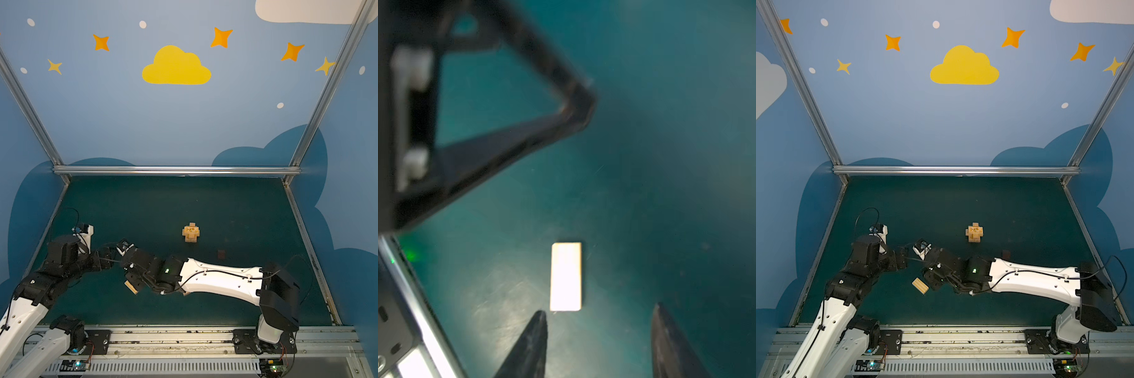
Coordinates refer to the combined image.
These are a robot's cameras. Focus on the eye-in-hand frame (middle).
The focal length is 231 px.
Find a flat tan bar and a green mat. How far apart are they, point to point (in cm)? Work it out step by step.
Flat tan bar: at (566, 277), depth: about 23.3 cm
Green mat: at (720, 179), depth: about 27.4 cm
Difference in the image plane: about 20.2 cm
Depth difference = 27.4 - 23.3 = 4.1 cm
Straight-line distance = sqrt(difference in the image plane^2 + depth difference^2) = sqrt(20.2^2 + 4.1^2) = 20.6 cm
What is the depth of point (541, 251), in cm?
25.6
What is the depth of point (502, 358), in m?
0.227
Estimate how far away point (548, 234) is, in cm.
26.2
